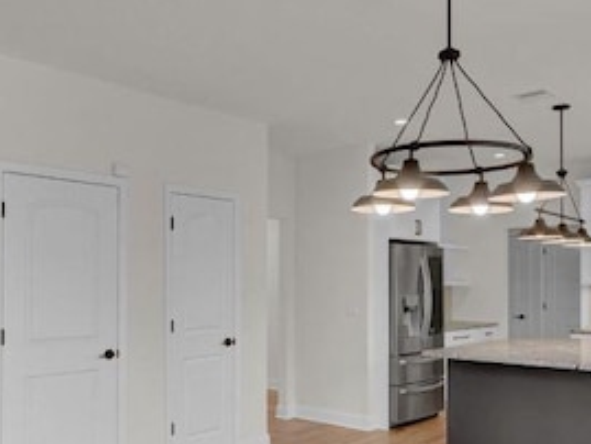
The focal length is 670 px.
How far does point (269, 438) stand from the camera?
18.8ft

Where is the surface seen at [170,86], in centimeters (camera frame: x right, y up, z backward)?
(-85, 91, -474)

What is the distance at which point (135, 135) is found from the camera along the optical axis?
481cm

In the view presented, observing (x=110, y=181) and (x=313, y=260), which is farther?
(x=313, y=260)

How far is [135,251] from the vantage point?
4.75m

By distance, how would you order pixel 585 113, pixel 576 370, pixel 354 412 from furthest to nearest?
pixel 354 412 → pixel 585 113 → pixel 576 370

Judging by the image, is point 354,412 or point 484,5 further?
point 354,412

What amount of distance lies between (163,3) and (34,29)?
822mm

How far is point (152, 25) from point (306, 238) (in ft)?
11.7

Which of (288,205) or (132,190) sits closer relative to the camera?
(132,190)

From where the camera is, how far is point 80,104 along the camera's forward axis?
451 cm

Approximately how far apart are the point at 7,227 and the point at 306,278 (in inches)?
133

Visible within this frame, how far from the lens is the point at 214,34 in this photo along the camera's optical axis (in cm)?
378

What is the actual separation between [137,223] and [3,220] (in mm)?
954

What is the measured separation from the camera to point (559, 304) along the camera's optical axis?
8.99m

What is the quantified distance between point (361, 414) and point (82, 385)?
293cm

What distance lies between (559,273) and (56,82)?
7089 mm

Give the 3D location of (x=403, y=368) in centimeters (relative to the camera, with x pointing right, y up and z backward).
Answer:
(105, -143, -641)

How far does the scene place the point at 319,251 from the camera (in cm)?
676

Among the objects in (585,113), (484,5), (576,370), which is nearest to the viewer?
(484,5)

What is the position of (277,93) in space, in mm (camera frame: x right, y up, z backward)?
(-121, 895, -4895)

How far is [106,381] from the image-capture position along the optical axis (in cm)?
448

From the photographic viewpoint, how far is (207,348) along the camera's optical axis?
17.0 feet
